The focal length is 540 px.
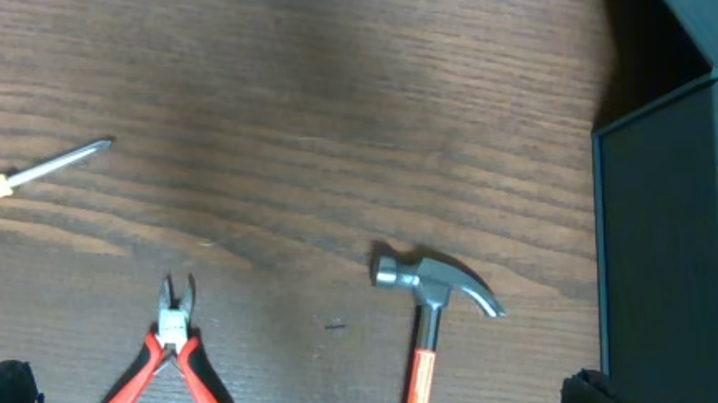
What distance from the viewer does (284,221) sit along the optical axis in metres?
0.27

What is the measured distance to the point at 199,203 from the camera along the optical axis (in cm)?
26.4

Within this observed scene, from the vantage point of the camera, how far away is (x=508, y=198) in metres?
0.30

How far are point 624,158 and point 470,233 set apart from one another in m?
0.09

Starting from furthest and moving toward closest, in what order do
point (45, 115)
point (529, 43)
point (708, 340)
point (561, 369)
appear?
1. point (529, 43)
2. point (561, 369)
3. point (45, 115)
4. point (708, 340)

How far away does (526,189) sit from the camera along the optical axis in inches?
11.89

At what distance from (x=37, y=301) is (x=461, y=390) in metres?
0.21

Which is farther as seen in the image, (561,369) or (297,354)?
(561,369)

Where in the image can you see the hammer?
[426, 342]

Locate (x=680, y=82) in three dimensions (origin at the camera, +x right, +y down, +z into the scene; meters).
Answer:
(0.187, -0.070, 0.335)

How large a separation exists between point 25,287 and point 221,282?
9.2 cm

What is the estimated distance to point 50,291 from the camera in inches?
9.48

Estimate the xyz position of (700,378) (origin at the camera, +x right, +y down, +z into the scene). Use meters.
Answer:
(0.139, 0.073, 0.234)

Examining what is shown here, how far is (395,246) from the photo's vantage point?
281 millimetres

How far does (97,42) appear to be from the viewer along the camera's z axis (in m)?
0.27

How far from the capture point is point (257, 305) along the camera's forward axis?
0.26m

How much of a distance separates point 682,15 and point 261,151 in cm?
21.0
